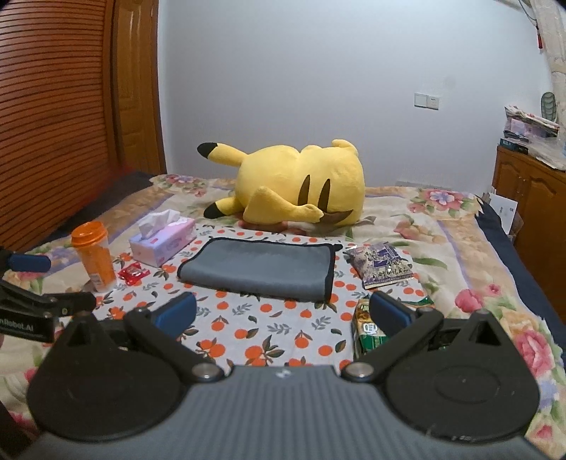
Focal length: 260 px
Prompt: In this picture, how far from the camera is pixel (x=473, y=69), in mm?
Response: I'd estimate 1157 mm.

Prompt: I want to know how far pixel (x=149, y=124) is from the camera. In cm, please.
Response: Its depth is about 173.3 cm.

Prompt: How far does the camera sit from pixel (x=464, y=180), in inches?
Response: The camera is 59.9 in from pixel (x=464, y=180).

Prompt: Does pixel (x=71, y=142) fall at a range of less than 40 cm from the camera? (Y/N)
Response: N

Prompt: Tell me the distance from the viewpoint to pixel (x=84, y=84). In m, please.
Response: 0.671 m.

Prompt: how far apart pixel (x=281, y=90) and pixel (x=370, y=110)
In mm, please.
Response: That's roughly 609 mm.

